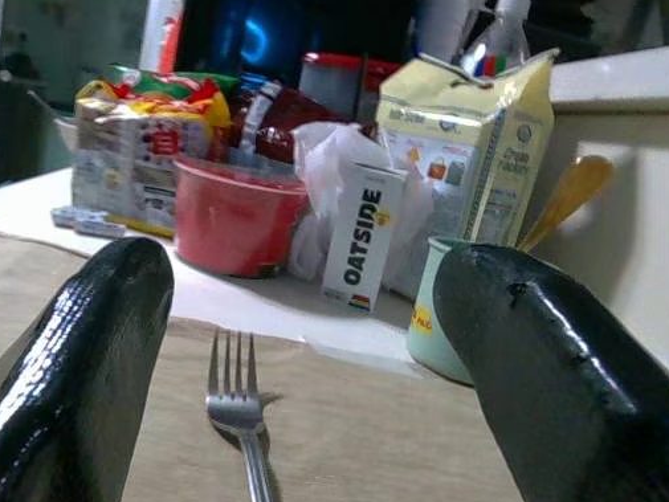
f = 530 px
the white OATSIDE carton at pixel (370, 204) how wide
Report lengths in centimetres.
Approximately 4.6 centimetres.
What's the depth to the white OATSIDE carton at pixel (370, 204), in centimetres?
Approximately 42.5 centimetres.
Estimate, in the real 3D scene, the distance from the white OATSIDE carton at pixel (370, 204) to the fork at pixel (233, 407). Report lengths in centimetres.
Approximately 22.2 centimetres.
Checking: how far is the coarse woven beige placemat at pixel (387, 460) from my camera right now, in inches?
Approximately 9.7 inches.
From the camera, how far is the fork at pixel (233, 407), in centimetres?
Approximately 25.7 centimetres.
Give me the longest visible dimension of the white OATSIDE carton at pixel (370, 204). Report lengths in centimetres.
Approximately 11.7 centimetres.
